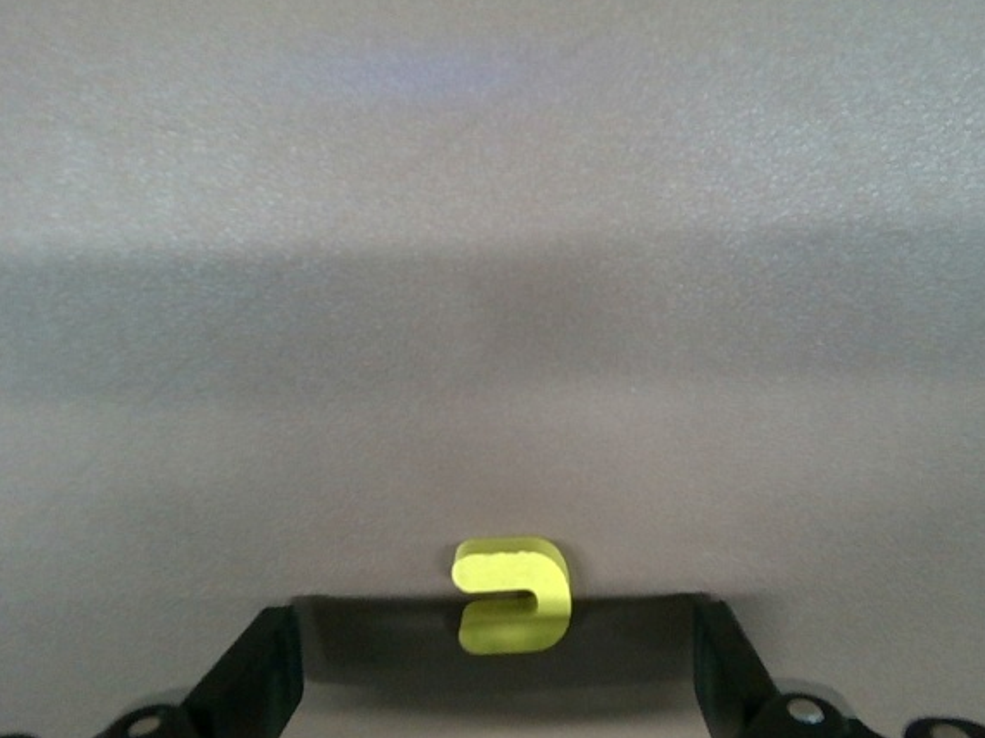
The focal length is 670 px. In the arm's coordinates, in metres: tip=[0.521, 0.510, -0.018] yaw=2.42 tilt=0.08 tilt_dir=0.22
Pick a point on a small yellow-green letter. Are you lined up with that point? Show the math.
Small yellow-green letter: at (551, 597)
Going straight down, the gripper lands at: (498, 612)
Gap right in the picture ≈ 0.014 m
Gap up in the picture ≈ 0.018 m
Picture right, in the arm's axes = (cos(yaw), sin(yaw)) = (cos(2.42), sin(2.42)) = (-0.751, 0.661)
Picture up, in the arm's axes = (-sin(yaw), cos(yaw)) = (-0.661, -0.751)
Move = gap right * picture right + gap up * picture up = 0.014 * (-0.751, 0.661) + 0.018 * (-0.661, -0.751) = (-0.022, -0.004) m
Target = tip + move = (0.521, 0.510) + (-0.022, -0.004) = (0.499, 0.506) m
Distance to move = sqrt((-0.022)^2 + (-0.004)^2) = 0.022 m
Lined up (within 0.02 m)? 0.022 >= 0.02, so no
